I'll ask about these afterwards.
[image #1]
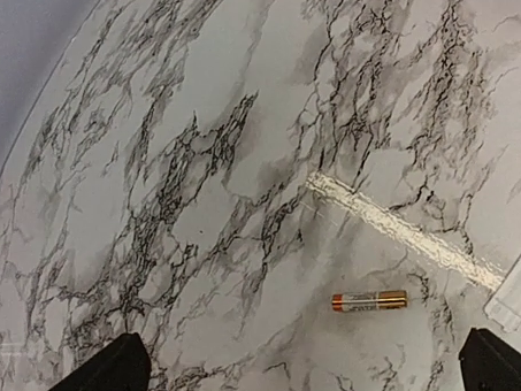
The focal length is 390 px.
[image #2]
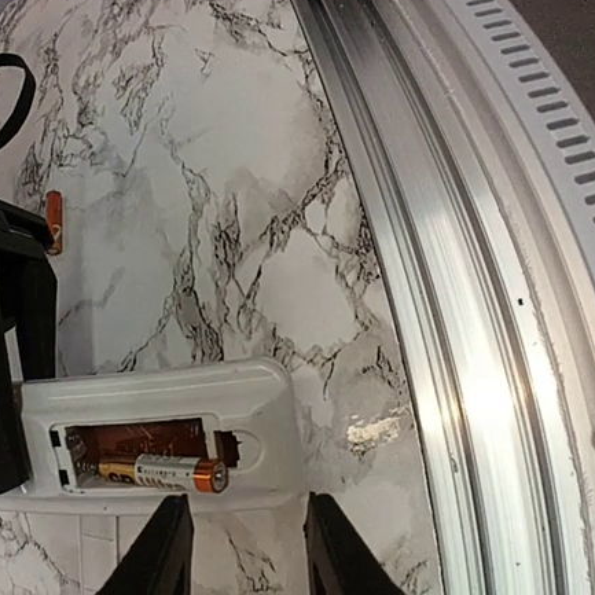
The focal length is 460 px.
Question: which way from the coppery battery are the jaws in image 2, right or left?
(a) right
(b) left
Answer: (a) right

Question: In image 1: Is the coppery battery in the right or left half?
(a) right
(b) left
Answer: (a) right

